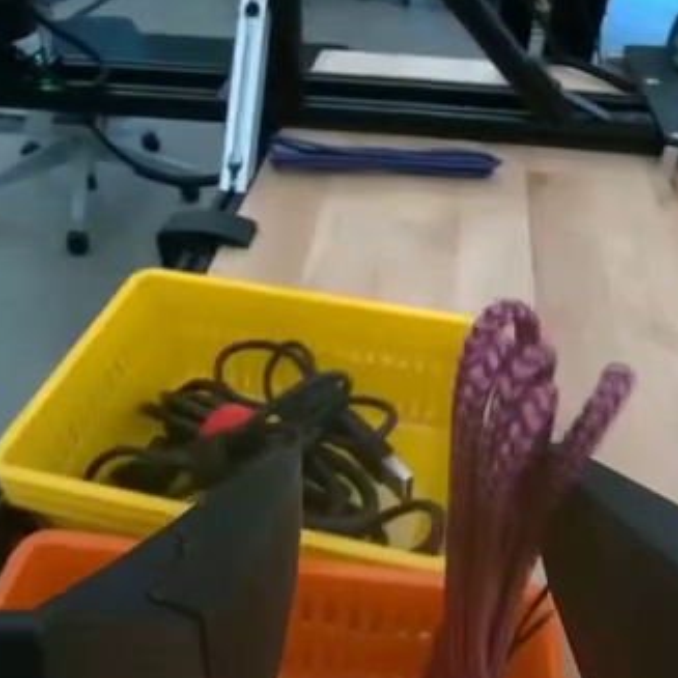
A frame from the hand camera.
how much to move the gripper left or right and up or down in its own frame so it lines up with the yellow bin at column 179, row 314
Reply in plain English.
Move 8.8 cm to the left and 2.8 cm down.

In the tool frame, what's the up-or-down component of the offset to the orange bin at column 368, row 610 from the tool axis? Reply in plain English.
Just 8.0 cm down.

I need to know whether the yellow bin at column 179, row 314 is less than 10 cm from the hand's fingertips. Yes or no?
no

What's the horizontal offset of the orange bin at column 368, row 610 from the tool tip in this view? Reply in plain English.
Close to 0.8 cm to the left.

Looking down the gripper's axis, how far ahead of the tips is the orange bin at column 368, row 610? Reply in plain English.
Still 6.0 cm.

